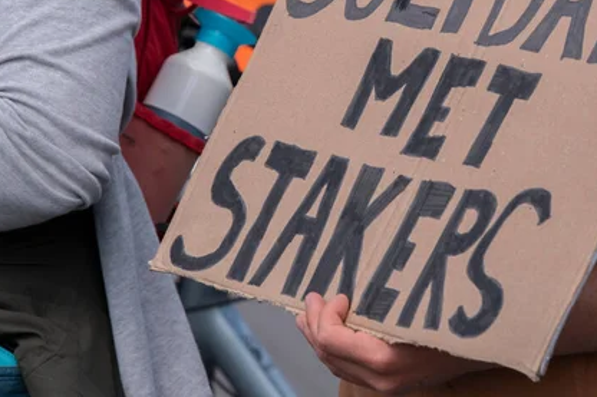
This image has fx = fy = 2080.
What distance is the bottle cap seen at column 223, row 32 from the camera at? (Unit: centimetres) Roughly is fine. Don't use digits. Two hundred thirty-two centimetres
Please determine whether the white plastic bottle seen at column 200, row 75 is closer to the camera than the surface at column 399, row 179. No
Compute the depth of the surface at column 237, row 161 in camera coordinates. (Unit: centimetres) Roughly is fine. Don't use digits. One hundred seventy-four centimetres
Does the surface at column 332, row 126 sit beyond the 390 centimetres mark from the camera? No
